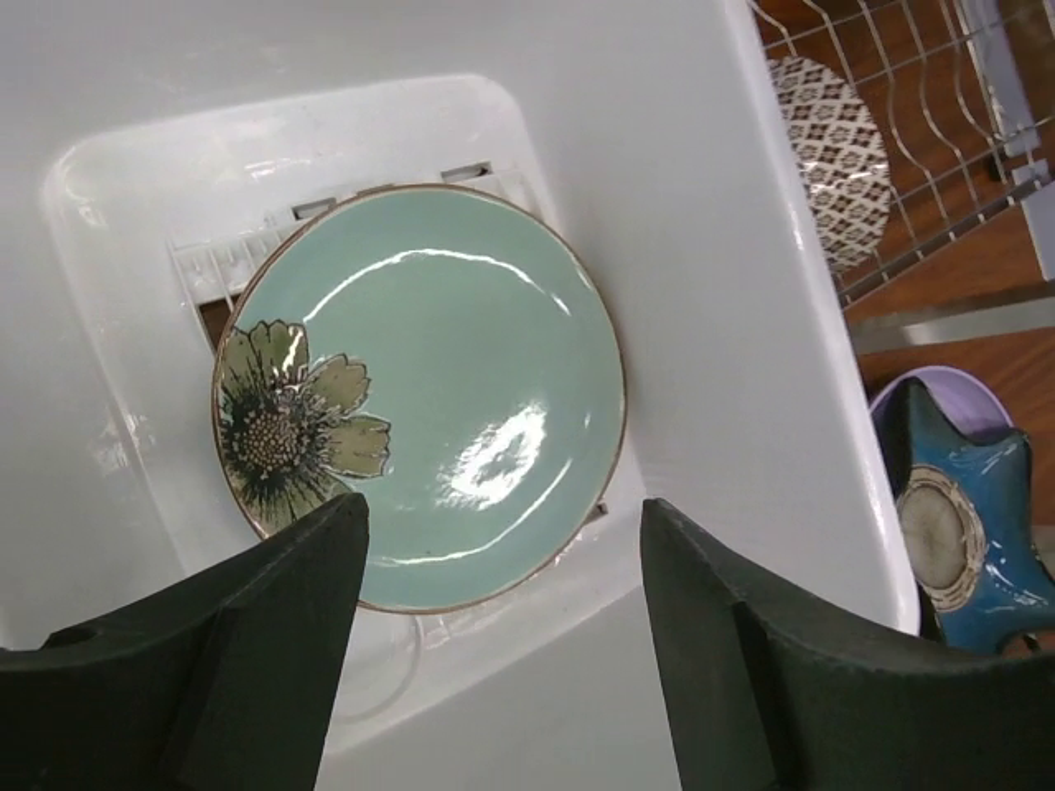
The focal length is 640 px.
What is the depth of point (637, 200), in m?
0.30
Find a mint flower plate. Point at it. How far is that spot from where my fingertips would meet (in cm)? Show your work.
Where the fingertips would meet: pixel (502, 507), depth ≈ 14.8 cm
Mint flower plate: pixel (419, 353), depth ≈ 31.6 cm
Forward = object depth − fingertip depth = 31.6 − 14.8 = 16.8 cm
Right of the fingertips ≈ -5.0 cm
Down from the fingertips ≈ -4.8 cm
Total distance = √(forward² + right² + down²) = √(16.8² + (-5.0)² + (-4.8)²) = 18.2 cm
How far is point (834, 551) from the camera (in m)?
0.26
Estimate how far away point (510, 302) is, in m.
0.32
